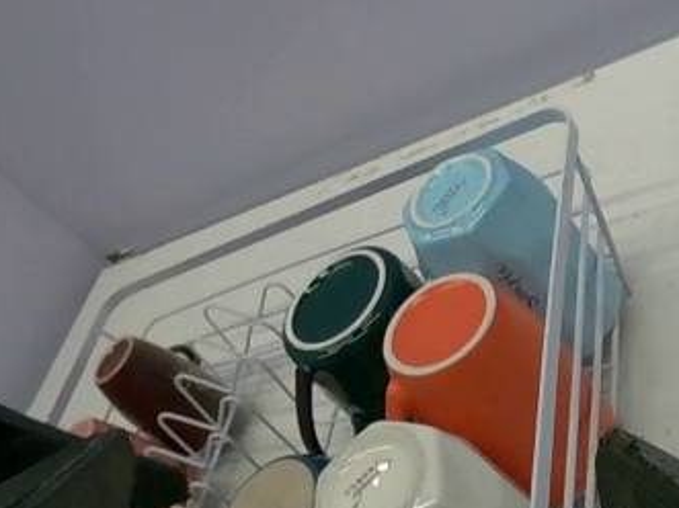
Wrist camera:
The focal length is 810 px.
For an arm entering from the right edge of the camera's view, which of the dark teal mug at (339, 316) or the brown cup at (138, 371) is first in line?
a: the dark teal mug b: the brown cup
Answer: a: the dark teal mug
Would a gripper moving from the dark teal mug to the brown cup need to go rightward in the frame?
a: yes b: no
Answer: b: no
